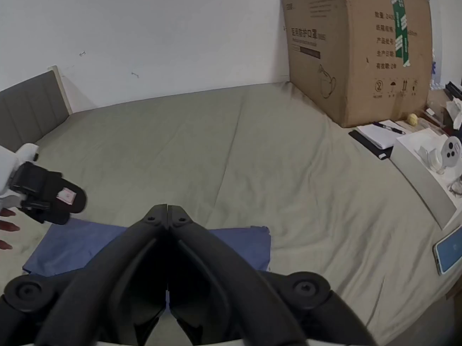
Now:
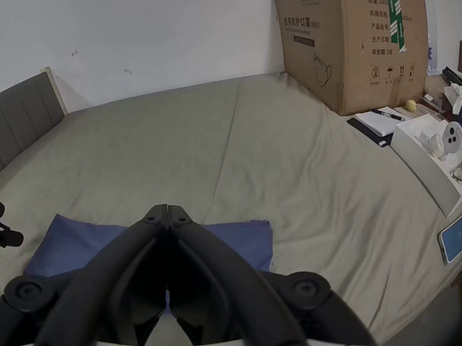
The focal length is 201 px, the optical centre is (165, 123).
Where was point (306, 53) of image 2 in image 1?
[312, 64]
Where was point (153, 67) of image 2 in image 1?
[160, 72]
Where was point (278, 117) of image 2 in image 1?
[281, 126]
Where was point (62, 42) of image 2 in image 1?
[70, 42]
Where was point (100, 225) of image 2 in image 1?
[103, 225]
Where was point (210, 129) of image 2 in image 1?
[214, 136]
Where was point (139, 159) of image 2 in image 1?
[143, 162]
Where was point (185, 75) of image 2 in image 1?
[191, 80]
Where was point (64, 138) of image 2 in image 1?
[68, 137]
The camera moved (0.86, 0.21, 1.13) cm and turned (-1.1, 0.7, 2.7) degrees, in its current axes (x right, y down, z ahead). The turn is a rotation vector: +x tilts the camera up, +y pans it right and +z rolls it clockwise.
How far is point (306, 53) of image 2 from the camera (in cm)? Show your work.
Match in image 1: (312, 64)
Lens distortion: too large to triangulate
Depth by eye: about 67.3 cm
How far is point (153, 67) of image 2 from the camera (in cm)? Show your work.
Match in image 1: (160, 72)
Lens distortion: small
Without the rotation = (160, 72) rotated by (1.1, -0.7, -2.7) degrees = (155, 68)
Shift in x = 155 - 153 = 2 px, too small to triangulate
Depth by eye: about 116.4 cm
